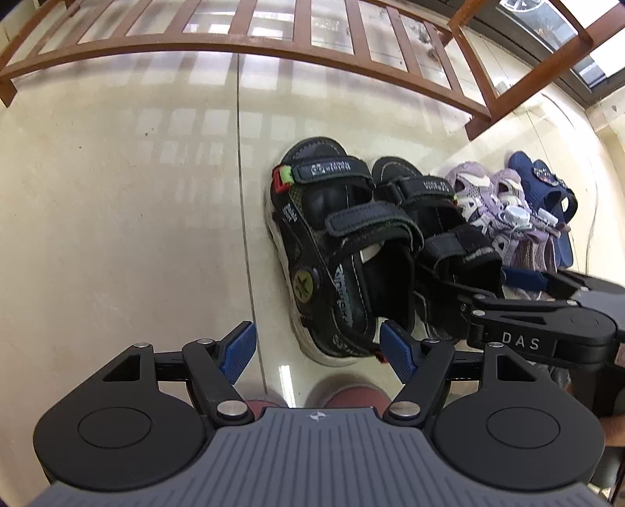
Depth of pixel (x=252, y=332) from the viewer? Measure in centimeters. 12.7 centimeters
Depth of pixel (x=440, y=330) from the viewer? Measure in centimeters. 23.4 centimeters
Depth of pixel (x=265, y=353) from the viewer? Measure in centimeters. 22.3 centimeters
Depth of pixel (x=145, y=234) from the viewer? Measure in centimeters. 21.3 centimeters
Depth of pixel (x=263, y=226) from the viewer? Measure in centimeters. 24.6 centimeters
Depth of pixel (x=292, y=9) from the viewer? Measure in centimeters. 33.0 centimeters
